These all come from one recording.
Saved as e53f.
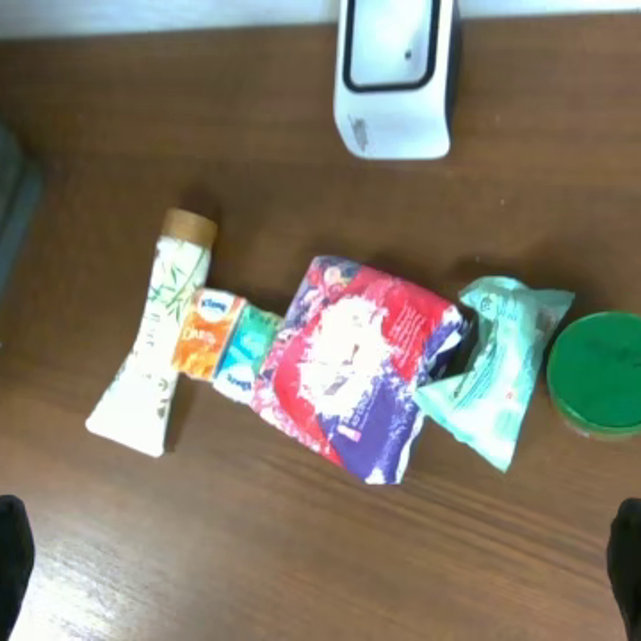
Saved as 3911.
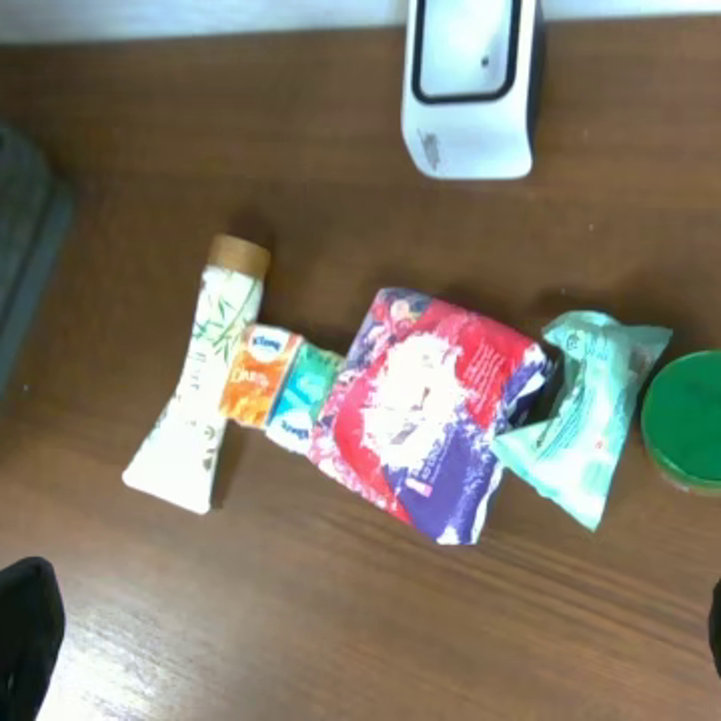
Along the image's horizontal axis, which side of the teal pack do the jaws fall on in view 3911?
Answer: left
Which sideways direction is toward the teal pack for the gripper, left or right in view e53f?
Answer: right
